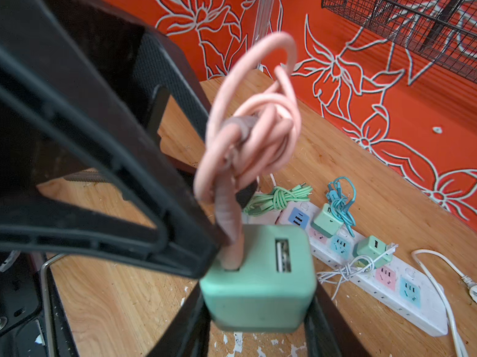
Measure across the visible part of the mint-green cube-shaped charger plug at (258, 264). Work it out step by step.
True span ≈ 4.0 cm
Opposite edges: (257, 331), (259, 225)
Apparent span = sqrt((259 - 257)^2 + (331 - 225)^2) = 106 px
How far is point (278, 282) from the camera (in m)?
0.07
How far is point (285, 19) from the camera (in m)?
0.69
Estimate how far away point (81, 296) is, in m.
0.27
